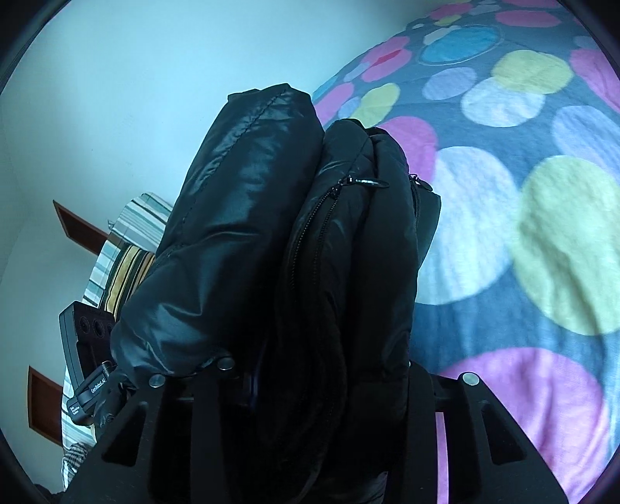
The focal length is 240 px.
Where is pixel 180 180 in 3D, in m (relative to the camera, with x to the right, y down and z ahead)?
(-0.638, -0.382, 0.972)

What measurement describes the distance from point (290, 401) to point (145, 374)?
5.9 centimetres

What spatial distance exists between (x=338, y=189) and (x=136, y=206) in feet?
4.378

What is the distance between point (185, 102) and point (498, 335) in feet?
3.190

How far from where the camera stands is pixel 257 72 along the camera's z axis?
538 millimetres

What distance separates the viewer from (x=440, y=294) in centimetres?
12.3

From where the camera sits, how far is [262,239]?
0.088 m

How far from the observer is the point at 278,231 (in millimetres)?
92

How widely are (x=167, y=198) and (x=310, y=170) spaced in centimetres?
130.2

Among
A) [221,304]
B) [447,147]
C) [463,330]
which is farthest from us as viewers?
[447,147]

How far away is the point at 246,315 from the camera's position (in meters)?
0.086

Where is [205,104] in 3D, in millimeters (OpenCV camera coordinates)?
(-375, -540, 636)

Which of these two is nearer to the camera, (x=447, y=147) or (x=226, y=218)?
(x=226, y=218)

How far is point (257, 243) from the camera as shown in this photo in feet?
0.285

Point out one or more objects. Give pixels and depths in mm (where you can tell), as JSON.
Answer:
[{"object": "striped cloth", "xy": [128, 256], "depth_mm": 866}, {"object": "bedspread", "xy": [523, 233]}]

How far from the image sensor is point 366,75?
0.355 meters

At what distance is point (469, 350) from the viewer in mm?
94

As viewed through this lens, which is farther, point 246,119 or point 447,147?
point 447,147
